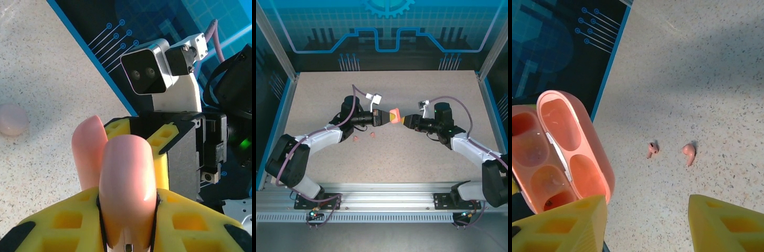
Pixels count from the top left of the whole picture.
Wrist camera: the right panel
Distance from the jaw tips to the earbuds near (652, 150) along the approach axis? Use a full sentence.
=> For the fingertips to be even with the earbuds near (652, 150), the arm must advance 24.4 cm.
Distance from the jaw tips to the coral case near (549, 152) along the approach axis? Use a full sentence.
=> For the fingertips to be even with the coral case near (549, 152), the arm must advance 2.5 cm.
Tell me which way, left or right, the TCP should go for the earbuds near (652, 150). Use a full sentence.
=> To line up with the earbuds near (652, 150), the gripper must shift right.
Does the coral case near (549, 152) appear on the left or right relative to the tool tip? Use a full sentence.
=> To line up with the coral case near (549, 152), the gripper must shift left.
